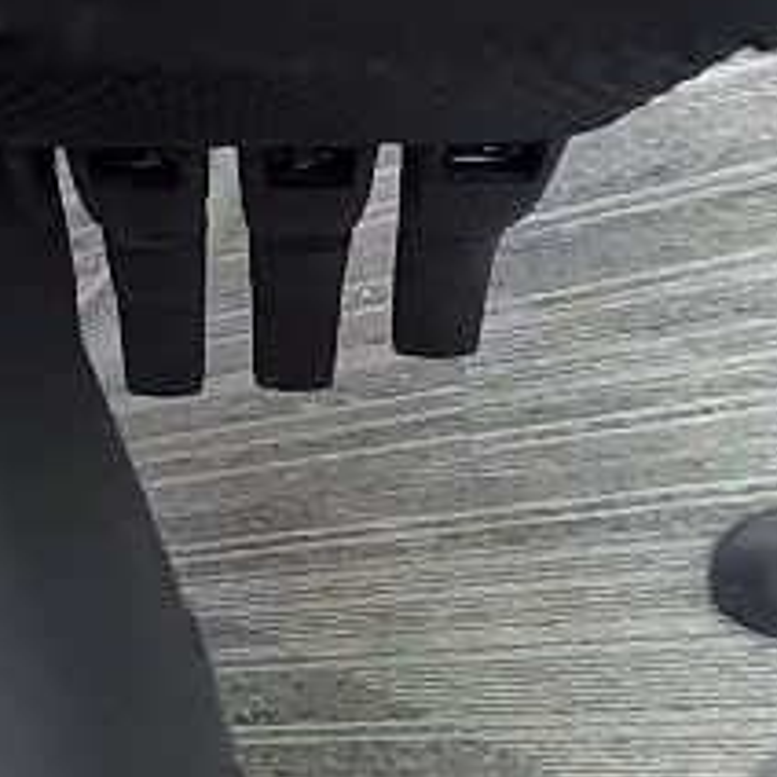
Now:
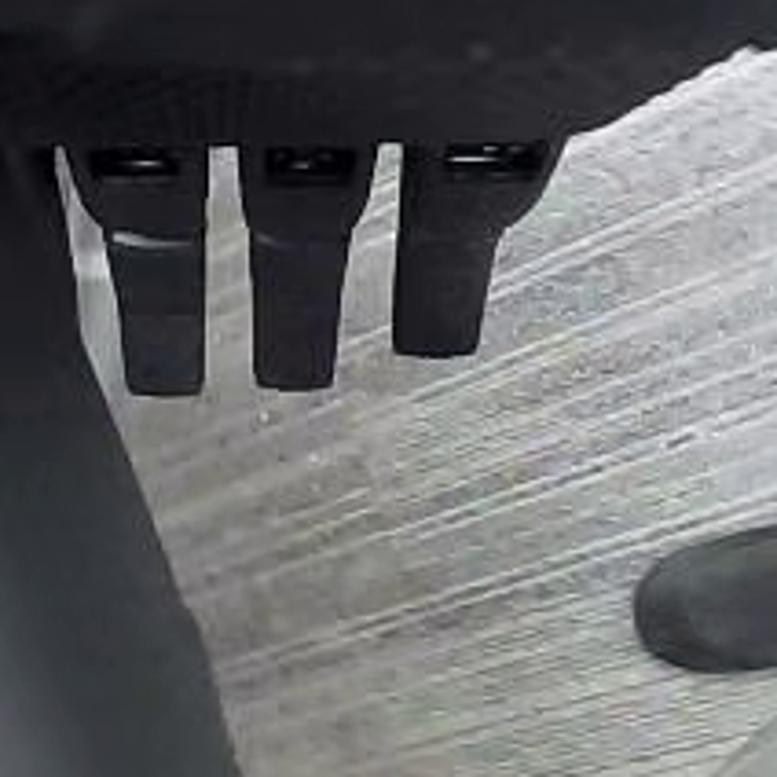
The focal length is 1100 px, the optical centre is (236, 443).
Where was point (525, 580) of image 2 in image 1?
[603, 510]
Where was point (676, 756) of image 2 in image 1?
[715, 712]
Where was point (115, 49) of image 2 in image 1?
on the gripper
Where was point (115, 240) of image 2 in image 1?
on the gripper
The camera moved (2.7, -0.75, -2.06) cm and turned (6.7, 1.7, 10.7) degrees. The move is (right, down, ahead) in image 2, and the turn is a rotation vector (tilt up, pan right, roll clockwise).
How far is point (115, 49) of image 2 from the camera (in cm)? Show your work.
Match in image 1: it moves with the camera, so can't triangulate
Depth by eye ≈ 6.3 cm
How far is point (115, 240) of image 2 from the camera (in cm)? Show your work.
Match in image 1: it moves with the camera, so can't triangulate
Depth by eye ≈ 12.8 cm
